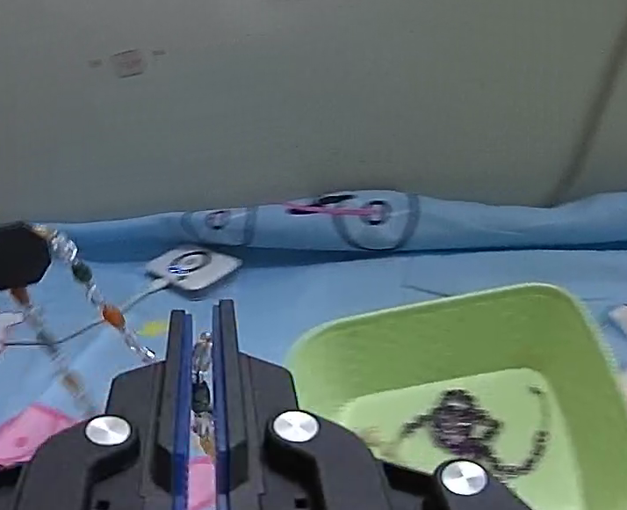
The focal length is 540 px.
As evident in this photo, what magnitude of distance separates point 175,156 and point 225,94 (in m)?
0.09

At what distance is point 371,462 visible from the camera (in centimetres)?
7.9

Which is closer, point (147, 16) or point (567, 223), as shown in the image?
point (567, 223)

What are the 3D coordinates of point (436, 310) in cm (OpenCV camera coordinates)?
(7.4, 3.4, 31.7)

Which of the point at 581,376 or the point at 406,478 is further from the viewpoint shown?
the point at 581,376

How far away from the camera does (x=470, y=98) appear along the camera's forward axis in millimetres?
391

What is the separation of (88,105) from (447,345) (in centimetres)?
41.3

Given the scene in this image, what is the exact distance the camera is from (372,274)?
1.420 feet

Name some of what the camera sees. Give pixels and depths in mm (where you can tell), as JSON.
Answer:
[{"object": "beaded necklace", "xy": [102, 308]}, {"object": "tray", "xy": [585, 365], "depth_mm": 261}, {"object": "dark chain necklace", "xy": [471, 426]}]

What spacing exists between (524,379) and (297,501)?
269 millimetres

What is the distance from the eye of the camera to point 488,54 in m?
0.37

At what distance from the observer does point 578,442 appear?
0.25m

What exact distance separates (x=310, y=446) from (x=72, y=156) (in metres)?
0.55

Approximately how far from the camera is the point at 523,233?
385 mm

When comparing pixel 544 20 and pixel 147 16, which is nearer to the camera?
pixel 544 20

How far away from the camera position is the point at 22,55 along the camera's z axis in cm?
48.4

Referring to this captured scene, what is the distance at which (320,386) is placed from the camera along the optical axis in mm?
319

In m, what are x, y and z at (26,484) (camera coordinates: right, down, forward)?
(-0.039, 0.035, 0.065)
